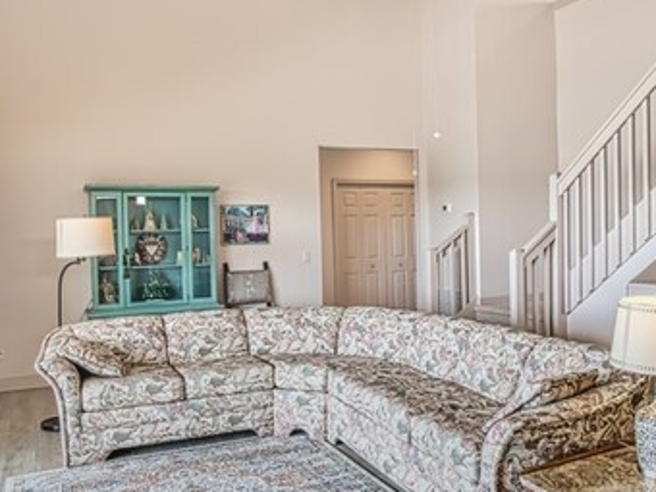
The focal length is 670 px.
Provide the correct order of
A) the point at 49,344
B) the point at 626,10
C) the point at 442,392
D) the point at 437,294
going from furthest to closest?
the point at 437,294
the point at 626,10
the point at 49,344
the point at 442,392

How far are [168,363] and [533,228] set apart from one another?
4051mm

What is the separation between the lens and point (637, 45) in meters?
5.84

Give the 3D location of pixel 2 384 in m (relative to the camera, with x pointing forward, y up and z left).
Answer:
(6.33, -1.25, 2.89)

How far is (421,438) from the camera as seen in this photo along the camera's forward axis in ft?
10.3

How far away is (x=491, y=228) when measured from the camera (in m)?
6.79

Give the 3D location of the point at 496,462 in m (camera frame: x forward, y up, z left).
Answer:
(2.55, -0.83, -0.65)

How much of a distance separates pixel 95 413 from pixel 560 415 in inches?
112

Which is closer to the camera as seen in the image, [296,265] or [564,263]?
[564,263]

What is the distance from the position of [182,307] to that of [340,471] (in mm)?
3160

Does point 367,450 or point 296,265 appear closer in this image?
point 367,450

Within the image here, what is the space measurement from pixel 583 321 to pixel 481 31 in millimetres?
3339

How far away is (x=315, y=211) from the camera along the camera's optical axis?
24.0 feet

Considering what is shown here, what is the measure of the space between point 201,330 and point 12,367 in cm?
240

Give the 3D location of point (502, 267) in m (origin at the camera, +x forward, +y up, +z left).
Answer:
(6.86, -0.22, -1.82)

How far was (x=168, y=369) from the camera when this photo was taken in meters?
4.59

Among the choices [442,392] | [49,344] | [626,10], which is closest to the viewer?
[442,392]

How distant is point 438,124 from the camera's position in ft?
24.4

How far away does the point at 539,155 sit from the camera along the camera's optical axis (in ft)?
22.8

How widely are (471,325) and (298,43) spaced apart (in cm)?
433

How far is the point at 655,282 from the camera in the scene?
463cm

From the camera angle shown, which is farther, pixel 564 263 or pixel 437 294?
pixel 437 294

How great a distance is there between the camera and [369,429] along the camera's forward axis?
3724 millimetres
